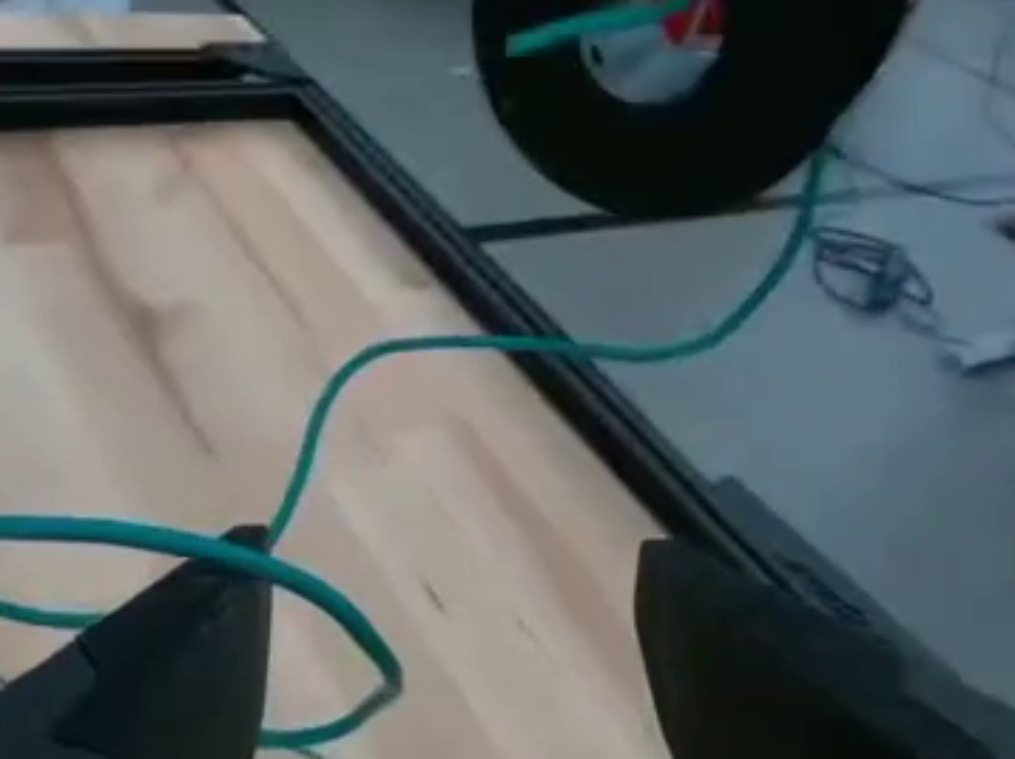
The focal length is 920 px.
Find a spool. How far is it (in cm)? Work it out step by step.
Location: (669, 152)
Opposite edges: (479, 56), (882, 56)
Apparent span = 882 - 479 = 403 px
True span ≈ 6.7 cm
Distance from the camera = focal length × true span / apparent span = 920 × 6.7 / 403 = 15.3 cm
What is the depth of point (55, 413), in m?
0.402
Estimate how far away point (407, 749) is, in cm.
32.0
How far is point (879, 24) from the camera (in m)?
0.140
